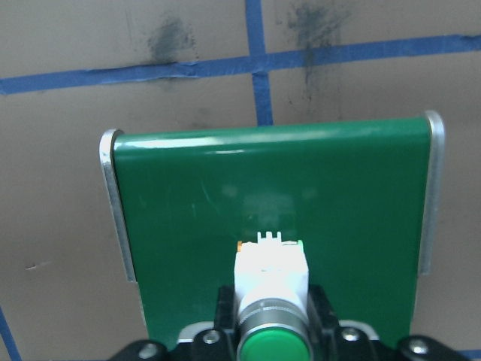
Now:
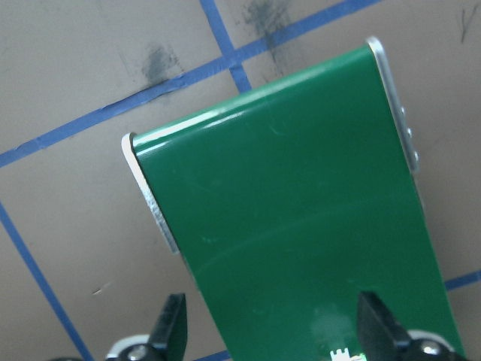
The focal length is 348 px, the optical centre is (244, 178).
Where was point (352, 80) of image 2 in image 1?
[397, 155]
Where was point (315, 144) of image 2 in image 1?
[328, 211]
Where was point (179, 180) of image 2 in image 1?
[159, 203]
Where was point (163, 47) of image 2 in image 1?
[182, 21]
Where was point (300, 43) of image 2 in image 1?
[341, 72]
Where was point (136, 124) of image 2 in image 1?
[124, 102]
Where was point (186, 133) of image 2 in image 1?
[182, 153]
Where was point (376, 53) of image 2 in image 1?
[435, 133]
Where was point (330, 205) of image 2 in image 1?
[321, 278]
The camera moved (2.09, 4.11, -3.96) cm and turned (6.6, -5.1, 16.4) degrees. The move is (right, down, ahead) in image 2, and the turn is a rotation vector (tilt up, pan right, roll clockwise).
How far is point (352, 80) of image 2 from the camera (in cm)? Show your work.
Match in image 1: (397, 155)
Lens distortion: small
With the camera's turn undone = (397, 155) rotated by (-6.6, 5.1, -16.4) degrees = (426, 146)
Parallax in x = 426 - 352 = 74 px
Pixels from centre = 426 - 244 = 182 px
Depth = (focal length * move right - pixels from centre * move ahead) / parallax = (348 * 2.09 - 182 * (-3.96)) / 74 = (727.32 - (-720.72)) / 74 = 1448.04 / 74 = 19.6 cm
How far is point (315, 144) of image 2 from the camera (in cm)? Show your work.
Match in image 1: (328, 211)
Lens distortion: small
With the camera's turn undone = (328, 211) rotated by (-6.6, 5.1, -16.4) degrees = (375, 222)
Parallax in y = 222 - 144 = 78 px
Pixels from centre = 222 - 178 = 44 px
Depth = (focal length * move down - pixels from centre * move ahead) / parallax = (348 * 4.11 - 44 * (-3.96)) / 78 = (1430.28 - (-174.24)) / 78 = 1604.52 / 78 = 20.6 cm
